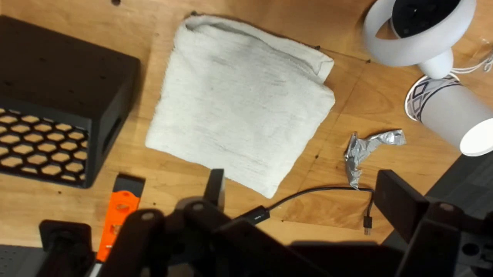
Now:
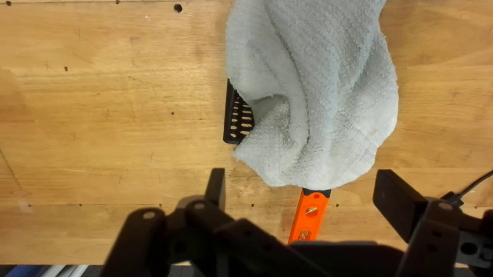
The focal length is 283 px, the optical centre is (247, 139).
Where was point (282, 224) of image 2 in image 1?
[97, 215]
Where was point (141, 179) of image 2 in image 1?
out of view
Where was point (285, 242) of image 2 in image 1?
[102, 231]
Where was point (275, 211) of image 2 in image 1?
[87, 201]
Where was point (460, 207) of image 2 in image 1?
[270, 219]
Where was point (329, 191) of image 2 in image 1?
[140, 191]
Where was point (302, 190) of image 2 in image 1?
[113, 186]
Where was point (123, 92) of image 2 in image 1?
out of view
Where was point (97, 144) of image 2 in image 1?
out of view
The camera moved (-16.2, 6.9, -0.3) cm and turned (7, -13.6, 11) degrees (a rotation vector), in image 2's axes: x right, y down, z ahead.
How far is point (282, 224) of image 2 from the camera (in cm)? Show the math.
Same point in image 1: (97, 215)
Lens distortion: small
Corrected for the turn = (97, 215) rotated by (-7, 13.6, -11) degrees = (189, 266)
Parallax in x = 189 − 282 = -93 px
Pixels from centre = 189 − 247 = -58 px
Depth = (focal length × move right − pixels from centre × move ahead) / parallax = (283 × (-16.2) − (-58) × (-0.3)) / (-93) = (-4584.6 − 17.4) / (-93) = -4602 / (-93) = 49.5 cm
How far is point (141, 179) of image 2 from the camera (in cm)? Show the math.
Same point in image 1: out of view, so can't triangulate
Depth ≈ 45.0 cm
